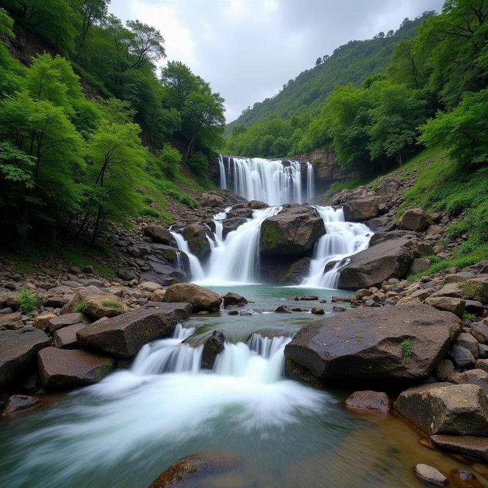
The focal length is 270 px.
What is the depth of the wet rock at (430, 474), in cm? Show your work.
Edges: (413, 467), (447, 482)
Physical size ≈ 35.6 cm
Size in pixels = √((447 − 413)² + (482 − 467)²) = 37 px
Depth = focal length × physical size / size in pixels = 270 × 35.6 / 37 = 259.8 cm
